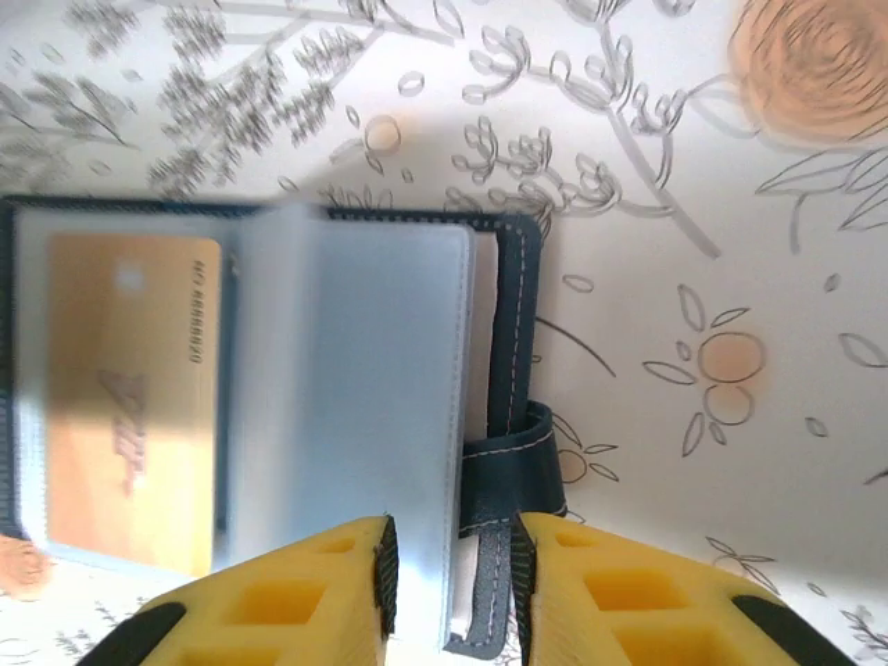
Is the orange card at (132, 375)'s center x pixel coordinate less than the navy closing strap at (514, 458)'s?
yes
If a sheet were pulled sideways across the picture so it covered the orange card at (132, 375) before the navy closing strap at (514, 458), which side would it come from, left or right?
left
